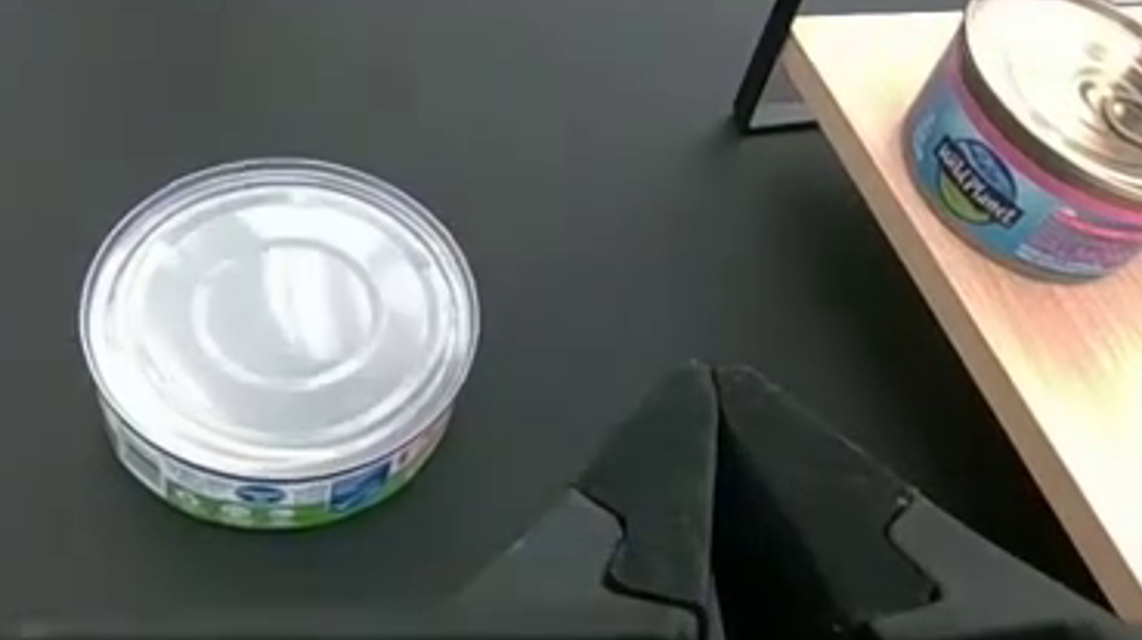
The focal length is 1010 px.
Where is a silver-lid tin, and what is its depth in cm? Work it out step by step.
Position in the image: (283, 341)
Edge pixels: (94, 379), (476, 303)
Size in pixels = √((476 - 94)² + (379 - 303)²) = 389 px
Real size ≈ 8.1 cm
Depth = focal length × real size / size in pixels = 1010 × 8.1 / 389 = 21.0 cm
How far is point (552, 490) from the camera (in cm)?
25.2
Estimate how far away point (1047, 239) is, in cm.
27.8
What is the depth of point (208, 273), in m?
0.223
